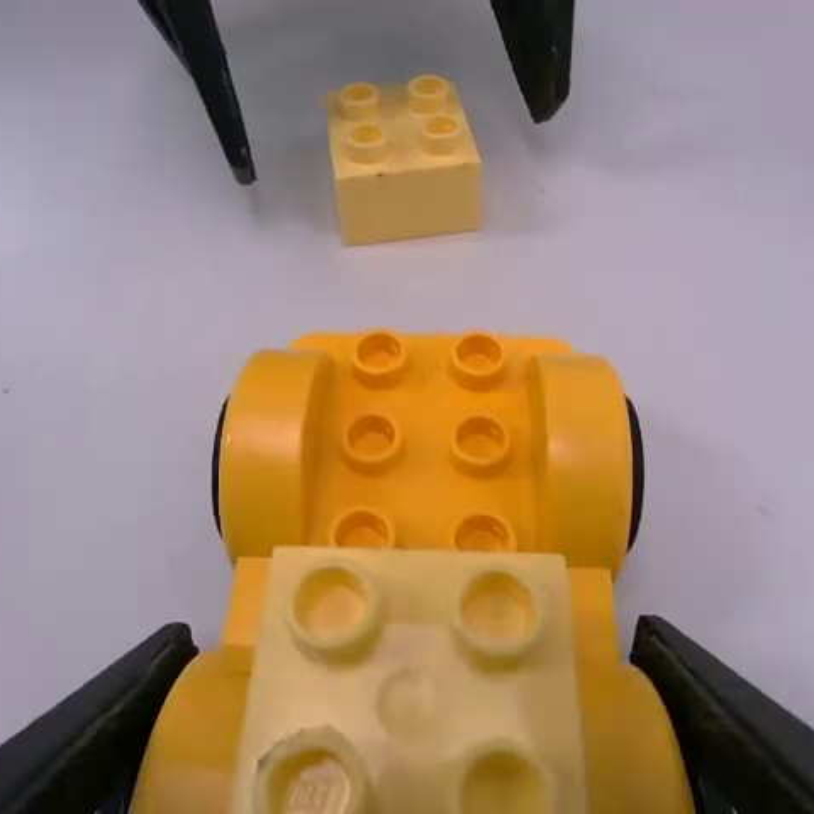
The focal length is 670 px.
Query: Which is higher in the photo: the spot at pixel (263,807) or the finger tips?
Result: the finger tips
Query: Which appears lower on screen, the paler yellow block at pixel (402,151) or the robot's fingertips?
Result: the robot's fingertips
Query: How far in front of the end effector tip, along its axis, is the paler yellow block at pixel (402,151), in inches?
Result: 3.3
